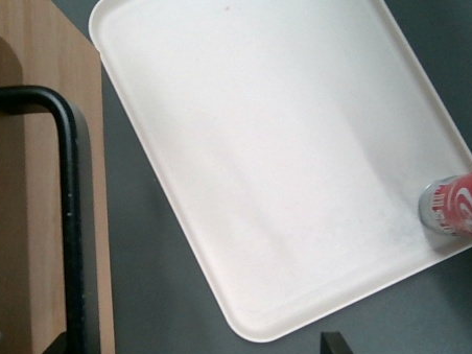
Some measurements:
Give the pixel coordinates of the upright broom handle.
upright broom handle not found
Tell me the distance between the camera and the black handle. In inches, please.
5.3 inches
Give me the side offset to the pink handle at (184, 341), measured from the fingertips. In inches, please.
pink handle not found
